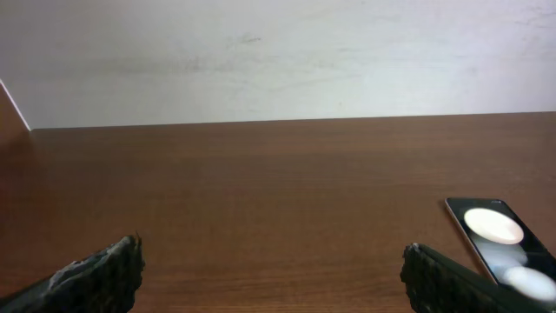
Would moving the gripper 0.1 m in its pointing direction leave it still before the phone?
1. Yes
2. No
1
Is the phone on the gripper's right or left side?
1. left
2. right
2
Please tell me how far I should go up or down in the gripper's frame to center on the phone.
1. up: 0.15 m
2. down: 0.15 m
2
